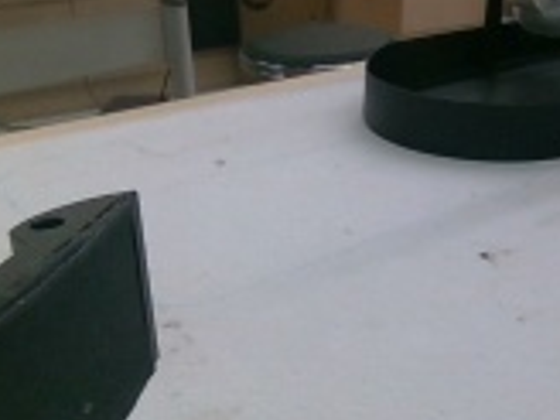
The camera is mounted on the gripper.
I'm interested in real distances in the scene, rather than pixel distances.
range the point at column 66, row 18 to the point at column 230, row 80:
0.69 meters
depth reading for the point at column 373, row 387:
0.21 meters
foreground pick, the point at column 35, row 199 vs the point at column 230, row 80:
the point at column 35, row 199
